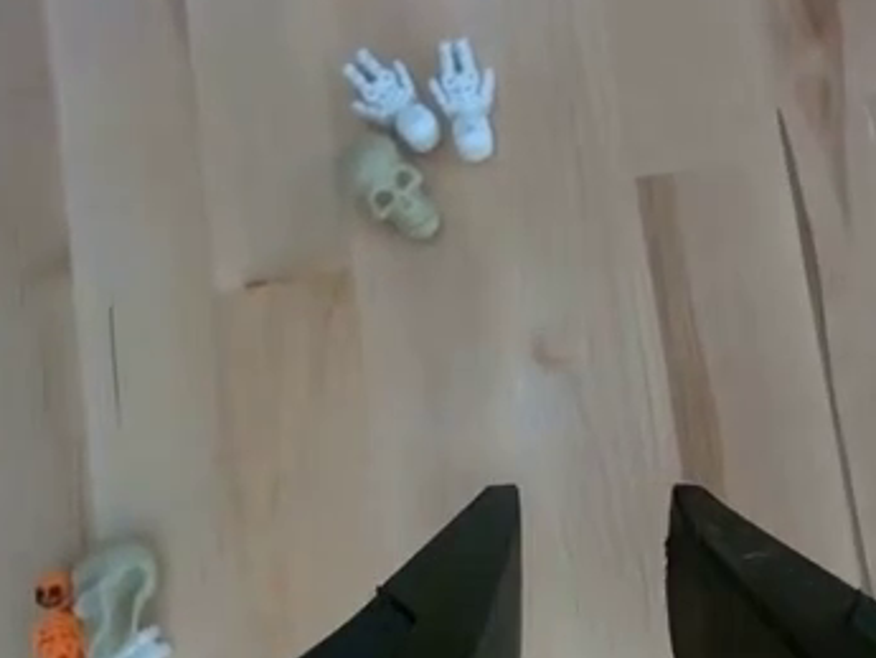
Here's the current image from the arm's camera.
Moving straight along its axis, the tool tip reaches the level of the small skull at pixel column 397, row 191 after 5.6 in.
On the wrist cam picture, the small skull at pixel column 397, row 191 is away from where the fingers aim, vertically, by 1.1 in up.
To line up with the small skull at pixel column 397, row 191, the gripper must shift left.
